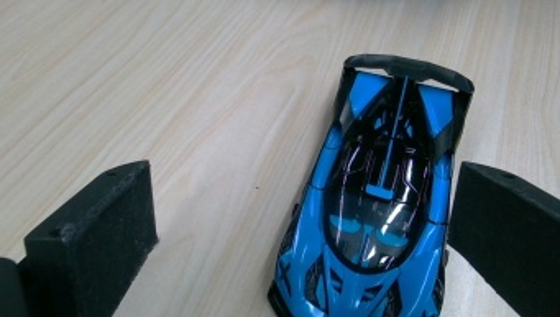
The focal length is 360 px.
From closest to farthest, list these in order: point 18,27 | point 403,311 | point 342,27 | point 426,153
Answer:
point 403,311, point 426,153, point 342,27, point 18,27

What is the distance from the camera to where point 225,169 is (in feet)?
0.661

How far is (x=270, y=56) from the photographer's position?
251mm

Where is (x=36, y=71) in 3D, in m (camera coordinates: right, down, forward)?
(-0.179, -0.064, 0.255)

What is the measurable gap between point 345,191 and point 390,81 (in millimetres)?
68

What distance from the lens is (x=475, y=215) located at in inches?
3.67

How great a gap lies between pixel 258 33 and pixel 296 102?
0.074 metres

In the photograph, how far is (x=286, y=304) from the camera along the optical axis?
14.8cm

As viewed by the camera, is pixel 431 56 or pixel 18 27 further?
pixel 18 27

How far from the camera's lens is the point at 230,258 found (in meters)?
0.174

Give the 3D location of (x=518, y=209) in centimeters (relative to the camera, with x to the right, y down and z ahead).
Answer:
(5.3, 1.1, 8.0)

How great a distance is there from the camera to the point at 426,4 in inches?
10.84

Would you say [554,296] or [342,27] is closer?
[554,296]

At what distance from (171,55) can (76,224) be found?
0.216 metres

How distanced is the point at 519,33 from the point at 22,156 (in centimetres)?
34.1

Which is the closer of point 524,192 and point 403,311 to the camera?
point 524,192

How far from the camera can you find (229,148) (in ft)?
0.687

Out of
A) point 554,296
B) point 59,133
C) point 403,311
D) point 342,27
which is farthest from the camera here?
point 342,27

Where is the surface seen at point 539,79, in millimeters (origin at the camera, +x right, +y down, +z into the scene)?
(165, -50, 228)

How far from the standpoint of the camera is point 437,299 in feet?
0.461

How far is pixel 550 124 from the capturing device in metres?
0.209

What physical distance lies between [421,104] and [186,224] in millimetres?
134

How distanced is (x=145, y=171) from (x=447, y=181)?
0.132 meters
